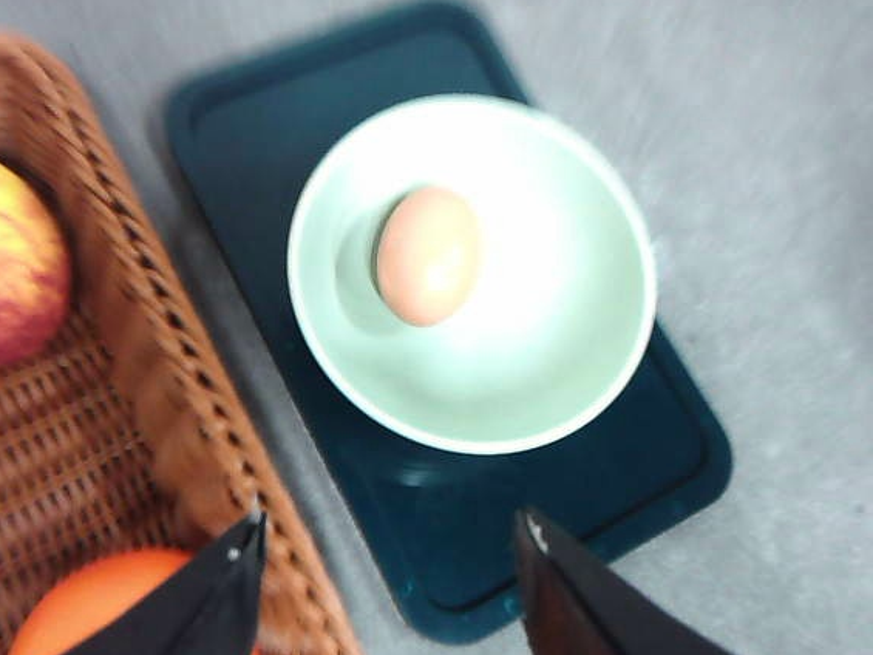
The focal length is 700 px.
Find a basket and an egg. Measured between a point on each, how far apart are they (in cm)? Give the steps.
Basket: pixel (112, 442), depth: about 27.5 cm
Egg: pixel (428, 260), depth: about 29.2 cm
Offset across the image: about 14.5 cm
Depth offset = 29.2 - 27.5 = 1.7 cm
Total distance = sqrt(offset across the image^2 + depth offset^2) = sqrt(14.5^2 + 1.7^2) = 14.6 cm
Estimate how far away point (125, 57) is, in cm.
32.6
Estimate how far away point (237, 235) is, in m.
0.31
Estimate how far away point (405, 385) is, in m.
0.29
